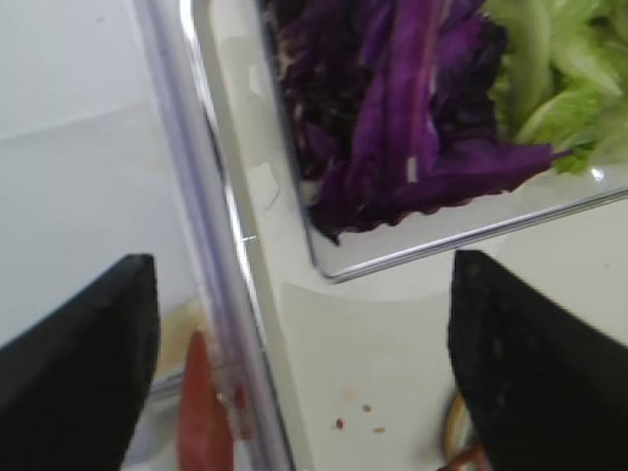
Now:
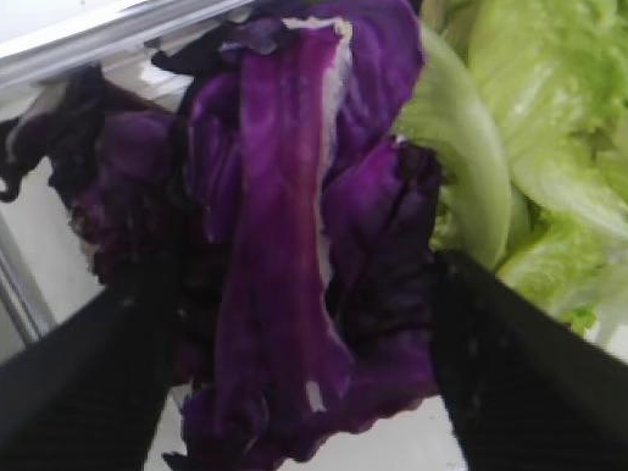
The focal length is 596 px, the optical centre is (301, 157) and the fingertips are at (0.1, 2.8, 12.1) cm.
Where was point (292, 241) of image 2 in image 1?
[418, 60]
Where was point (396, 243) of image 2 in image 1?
[474, 80]
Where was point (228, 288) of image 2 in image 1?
[370, 90]
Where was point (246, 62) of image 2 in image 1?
out of view
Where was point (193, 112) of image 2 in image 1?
out of view
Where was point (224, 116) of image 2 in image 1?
out of view
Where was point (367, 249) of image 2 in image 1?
[455, 82]
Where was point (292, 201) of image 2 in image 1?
[422, 35]
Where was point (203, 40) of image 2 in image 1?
out of view
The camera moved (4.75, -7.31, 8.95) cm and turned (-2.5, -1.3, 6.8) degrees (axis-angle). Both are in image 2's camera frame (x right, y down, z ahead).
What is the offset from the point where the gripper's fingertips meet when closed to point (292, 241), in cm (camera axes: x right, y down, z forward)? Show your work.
Same point in image 1: (418, 60)
Lens distortion: small
Corrected for the turn = (418, 60) rotated by (2.5, 1.3, -6.8) degrees = (419, 18)
Parallax in y = 18 - 241 = -223 px
Pixels from centre = 18 - 157 = -139 px
Depth = (focal length · move down - pixels from centre · move ahead) / parallax = (596 · (-7.31) - (-139) · 8.95) / (-223) = (-4356.76 - (-1244.05)) / (-223) = -3112.71 / (-223) = 14.0 cm
Right of the camera = (x - centre x) · depth / focal length = (292 - 301) · 14.0 / 596 = -0.2 cm
Down from the camera = (y - centre y) · depth / focal length = (241 - 157) · 14.0 / 596 = 2.0 cm
From the fingertips = (right, down, depth) - fingertips = (-0.2, 2.0, 14.0) - (0.1, 2.8, 12.1) = (-0.3, -0.8, 1.9) cm
Would the fingertips close on that exact spot? no
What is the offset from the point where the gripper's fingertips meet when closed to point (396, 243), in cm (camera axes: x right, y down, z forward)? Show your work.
Same point in image 1: (474, 80)
Lens distortion: small
Corrected for the turn = (474, 80) rotated by (2.5, 1.3, -6.8) degrees = (478, 32)
Parallax in y = 32 - 243 = -211 px
Pixels from centre = 32 - 157 = -125 px
Depth = (focal length · move down - pixels from centre · move ahead) / parallax = (596 · (-7.31) - (-125) · 8.95) / (-211) = (-4356.76 - (-1118.75)) / (-211) = -3238.01 / (-211) = 15.3 cm
Right of the camera = (x - centre x) · depth / focal length = (396 - 301) · 15.3 / 596 = 2.4 cm
Down from the camera = (y - centre y) · depth / focal length = (243 - 157) · 15.3 / 596 = 2.2 cm
From the fingertips = (right, down, depth) - fingertips = (2.4, 2.2, 15.3) - (0.1, 2.8, 12.1) = (2.3, -0.6, 3.2) cm
Would the fingertips close on that exact spot? no
